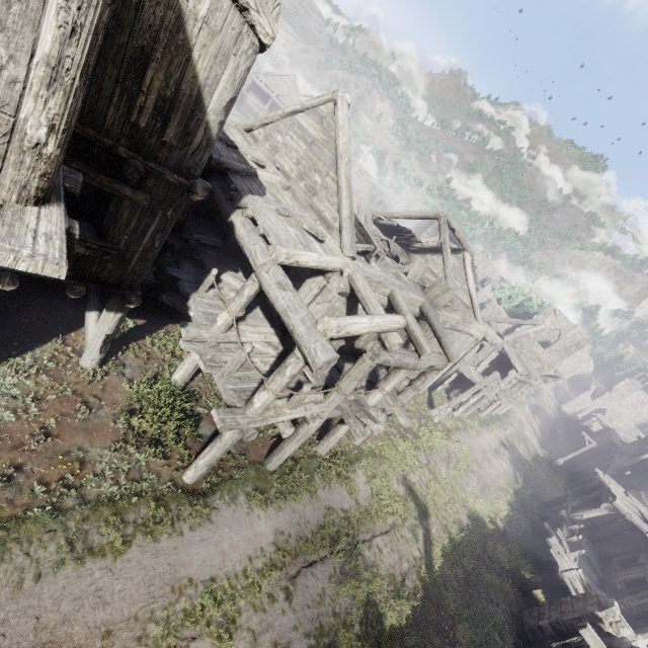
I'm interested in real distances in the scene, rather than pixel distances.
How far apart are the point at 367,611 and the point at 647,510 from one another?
22009 millimetres

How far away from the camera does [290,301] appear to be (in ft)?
22.4

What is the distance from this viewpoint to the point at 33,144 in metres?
2.54

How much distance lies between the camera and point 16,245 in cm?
252

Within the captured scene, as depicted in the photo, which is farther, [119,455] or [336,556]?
[336,556]

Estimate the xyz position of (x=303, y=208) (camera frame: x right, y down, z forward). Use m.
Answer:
(-0.65, -3.64, 10.17)

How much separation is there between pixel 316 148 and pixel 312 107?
1.56 meters

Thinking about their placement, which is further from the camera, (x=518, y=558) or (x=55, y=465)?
(x=518, y=558)

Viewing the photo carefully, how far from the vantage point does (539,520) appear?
21531 mm

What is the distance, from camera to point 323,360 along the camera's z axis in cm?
611

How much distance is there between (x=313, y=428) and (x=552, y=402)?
63914 mm

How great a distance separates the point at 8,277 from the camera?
17.4 ft

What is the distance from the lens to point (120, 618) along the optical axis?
538 cm

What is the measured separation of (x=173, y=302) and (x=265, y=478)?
5.44 m

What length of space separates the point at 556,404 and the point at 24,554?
7098 cm

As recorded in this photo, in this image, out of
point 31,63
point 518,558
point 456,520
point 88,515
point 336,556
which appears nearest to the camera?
point 31,63

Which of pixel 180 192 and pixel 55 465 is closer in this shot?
pixel 180 192

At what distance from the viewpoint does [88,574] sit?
17.9 feet

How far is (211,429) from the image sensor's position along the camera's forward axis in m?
9.11

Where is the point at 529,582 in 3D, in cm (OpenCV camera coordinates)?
(897, 1132, 1417)

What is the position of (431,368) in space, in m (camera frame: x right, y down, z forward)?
(3.57, 1.46, 10.73)

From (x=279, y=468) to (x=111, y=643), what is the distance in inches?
201

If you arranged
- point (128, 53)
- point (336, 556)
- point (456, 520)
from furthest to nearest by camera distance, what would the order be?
1. point (456, 520)
2. point (336, 556)
3. point (128, 53)
